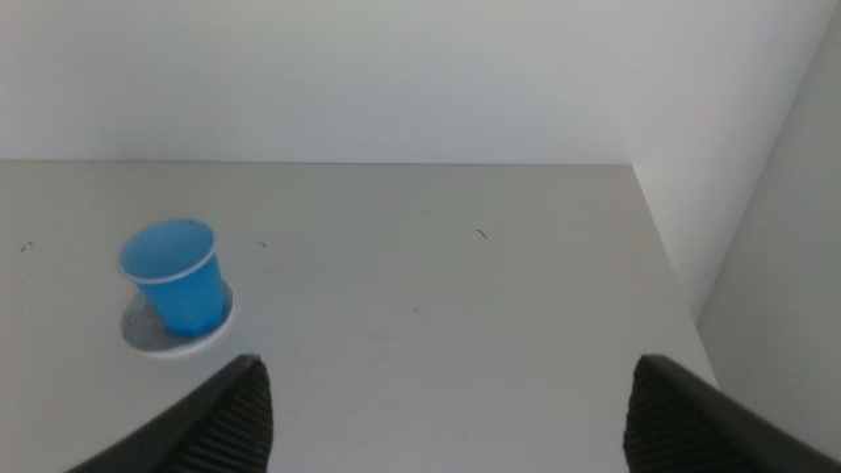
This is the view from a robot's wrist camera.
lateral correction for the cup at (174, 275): left
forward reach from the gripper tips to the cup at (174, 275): 11.0 inches
